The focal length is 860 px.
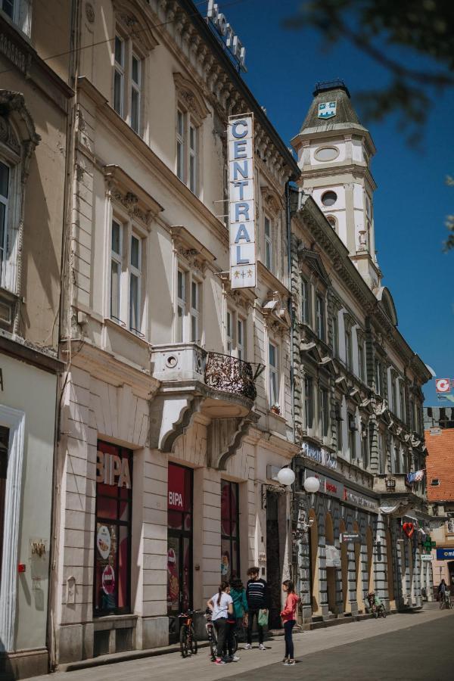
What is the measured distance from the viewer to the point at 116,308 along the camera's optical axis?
1762 centimetres

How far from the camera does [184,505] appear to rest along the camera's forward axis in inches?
813

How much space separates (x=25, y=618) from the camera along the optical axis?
13273 millimetres

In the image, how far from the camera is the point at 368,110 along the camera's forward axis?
13.5 feet

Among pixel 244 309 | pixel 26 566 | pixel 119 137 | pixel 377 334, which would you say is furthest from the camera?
pixel 377 334

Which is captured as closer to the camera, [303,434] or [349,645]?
[349,645]

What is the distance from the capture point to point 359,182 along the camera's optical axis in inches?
1906

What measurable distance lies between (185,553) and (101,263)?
7.64m

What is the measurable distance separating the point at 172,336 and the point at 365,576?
22.0 m

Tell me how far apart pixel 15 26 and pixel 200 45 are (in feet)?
30.2

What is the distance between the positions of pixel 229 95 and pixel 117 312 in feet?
33.1

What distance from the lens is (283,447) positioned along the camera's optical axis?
89.0ft

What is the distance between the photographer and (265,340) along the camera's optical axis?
87.8ft

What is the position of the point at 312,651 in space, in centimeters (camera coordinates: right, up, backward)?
(190, -689, -1895)

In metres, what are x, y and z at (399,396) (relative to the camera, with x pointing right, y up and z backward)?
(10.44, -3.42, -51.94)

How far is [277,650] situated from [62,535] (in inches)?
297

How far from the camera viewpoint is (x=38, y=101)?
594 inches

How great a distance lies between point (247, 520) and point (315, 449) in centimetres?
801

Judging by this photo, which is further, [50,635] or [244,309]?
[244,309]

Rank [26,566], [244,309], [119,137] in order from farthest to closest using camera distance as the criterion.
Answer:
[244,309] → [119,137] → [26,566]

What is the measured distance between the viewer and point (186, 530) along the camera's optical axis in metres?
20.6

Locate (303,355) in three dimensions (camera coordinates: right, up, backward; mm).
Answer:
(2743, -527, -30578)

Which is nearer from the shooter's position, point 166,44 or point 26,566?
point 26,566
